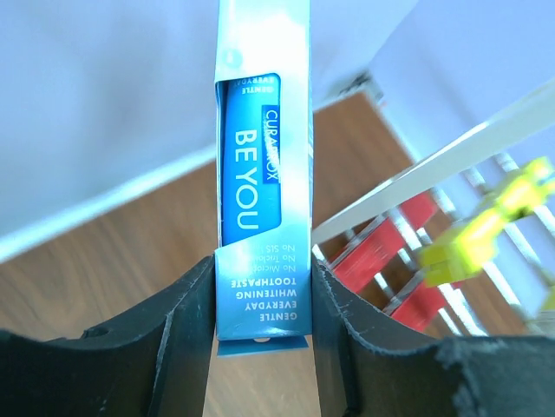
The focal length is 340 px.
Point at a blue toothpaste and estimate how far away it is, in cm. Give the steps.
Location: (251, 187)
Edges: (251, 77), (251, 235)
Span in the image = 235 - 77 = 158 px
Actual span ≈ 6.3 cm
Depth = focal length * actual span / span in the image = 340 * 6.3 / 158 = 13.6 cm
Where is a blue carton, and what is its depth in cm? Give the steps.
Location: (263, 58)
Edges: (218, 177), (311, 177)
Span in the image = 311 - 218 = 93 px
Actual span ≈ 3.7 cm
Depth = focal length * actual span / span in the image = 340 * 3.7 / 93 = 13.5 cm
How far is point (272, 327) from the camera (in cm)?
12.4
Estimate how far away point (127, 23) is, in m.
0.23
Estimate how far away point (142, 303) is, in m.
0.09
